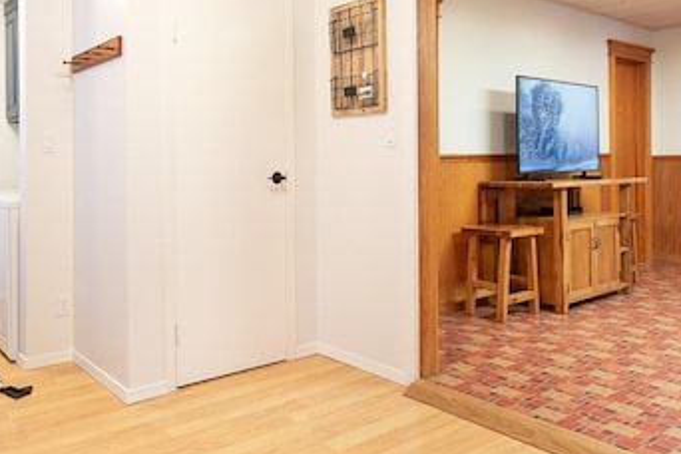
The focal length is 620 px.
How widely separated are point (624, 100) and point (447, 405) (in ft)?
15.8

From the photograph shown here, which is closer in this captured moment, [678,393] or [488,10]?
[678,393]

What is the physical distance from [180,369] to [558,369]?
189 centimetres

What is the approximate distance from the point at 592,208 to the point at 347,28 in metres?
3.42

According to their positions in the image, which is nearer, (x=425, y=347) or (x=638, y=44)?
(x=425, y=347)

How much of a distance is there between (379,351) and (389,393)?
0.27 m

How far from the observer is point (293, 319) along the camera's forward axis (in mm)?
3371

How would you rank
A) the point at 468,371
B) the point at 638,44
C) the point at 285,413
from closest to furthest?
the point at 285,413 → the point at 468,371 → the point at 638,44

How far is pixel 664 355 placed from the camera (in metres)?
3.67

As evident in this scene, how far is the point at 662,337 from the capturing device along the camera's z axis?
403 cm

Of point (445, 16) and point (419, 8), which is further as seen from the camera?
point (445, 16)

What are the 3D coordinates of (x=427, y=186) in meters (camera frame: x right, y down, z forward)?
(0.39, -0.20, 2.99)

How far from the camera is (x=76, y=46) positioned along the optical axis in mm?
3109

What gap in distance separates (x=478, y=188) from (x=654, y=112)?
3.02 m

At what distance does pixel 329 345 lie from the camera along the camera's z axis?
3.46 m

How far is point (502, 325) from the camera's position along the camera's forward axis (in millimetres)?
4207

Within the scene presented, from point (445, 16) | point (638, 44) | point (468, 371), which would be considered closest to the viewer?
point (468, 371)

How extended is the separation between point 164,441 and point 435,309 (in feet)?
4.66

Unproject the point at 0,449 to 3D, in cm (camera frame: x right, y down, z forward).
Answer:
(-129, 85, 223)

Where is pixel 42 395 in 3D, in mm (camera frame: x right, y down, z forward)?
(-1393, 791, 2754)

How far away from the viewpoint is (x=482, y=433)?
8.62ft

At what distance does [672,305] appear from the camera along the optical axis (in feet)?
16.1

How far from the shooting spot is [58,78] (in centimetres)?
311
